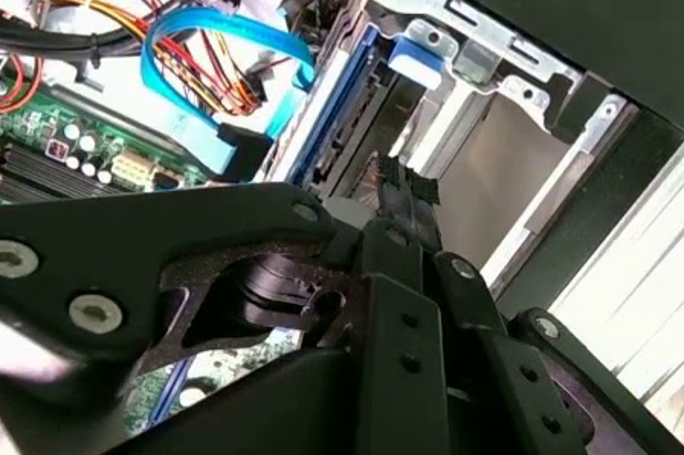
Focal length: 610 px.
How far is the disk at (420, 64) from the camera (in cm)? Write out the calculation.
Real size ≈ 1.7 cm
Edges: (393, 50), (440, 75)
Size in the image = √((440 - 393)² + (75 - 50)²) = 53 px
Distance = focal length · real size / size in the image = 610 · 1.7 / 53 = 19.6 cm
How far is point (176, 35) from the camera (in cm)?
27.9
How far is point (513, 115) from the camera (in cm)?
30.7
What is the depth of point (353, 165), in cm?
21.2
